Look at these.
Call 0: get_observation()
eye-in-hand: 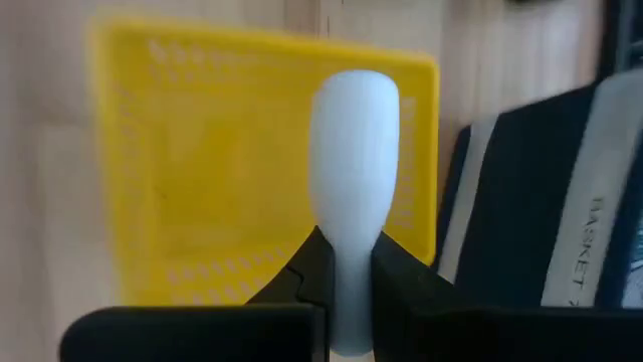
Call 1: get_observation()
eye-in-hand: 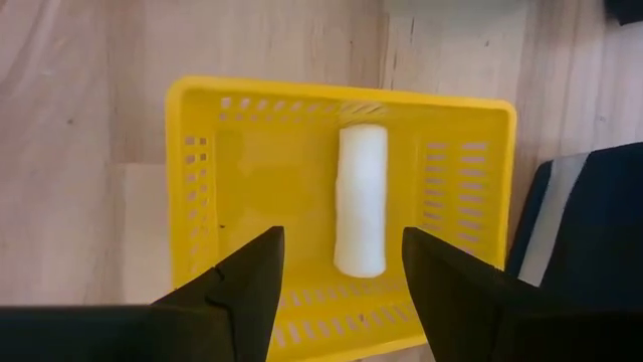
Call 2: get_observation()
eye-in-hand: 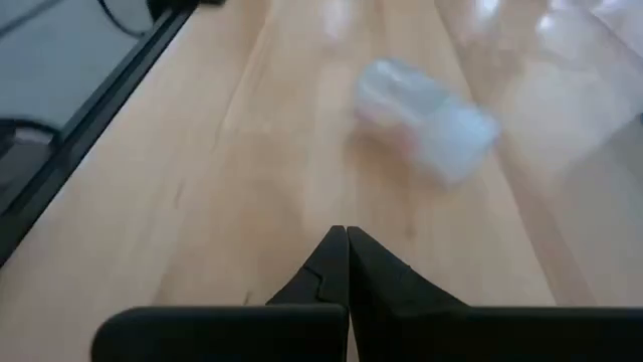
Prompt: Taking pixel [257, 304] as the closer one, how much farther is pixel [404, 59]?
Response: 10.9 centimeters.

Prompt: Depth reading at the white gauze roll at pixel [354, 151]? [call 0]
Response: 8.9 centimeters.

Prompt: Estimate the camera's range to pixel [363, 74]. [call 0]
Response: 9.2 centimeters.

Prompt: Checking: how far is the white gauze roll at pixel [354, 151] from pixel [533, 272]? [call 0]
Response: 16.4 centimeters.

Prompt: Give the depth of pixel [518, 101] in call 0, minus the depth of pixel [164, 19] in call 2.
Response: 6.4 centimeters.

